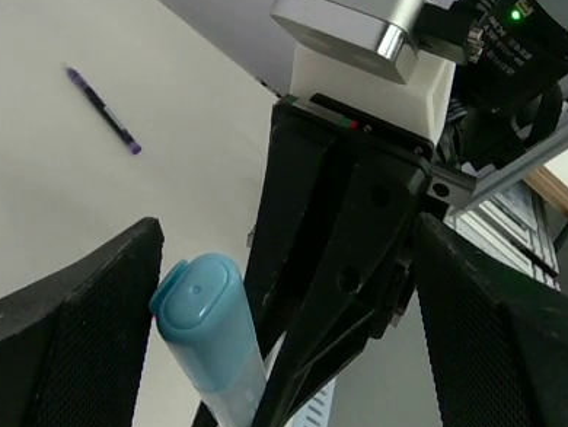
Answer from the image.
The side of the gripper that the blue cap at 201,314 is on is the left.
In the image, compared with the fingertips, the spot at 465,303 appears lower.
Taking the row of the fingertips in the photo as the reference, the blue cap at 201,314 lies below it.
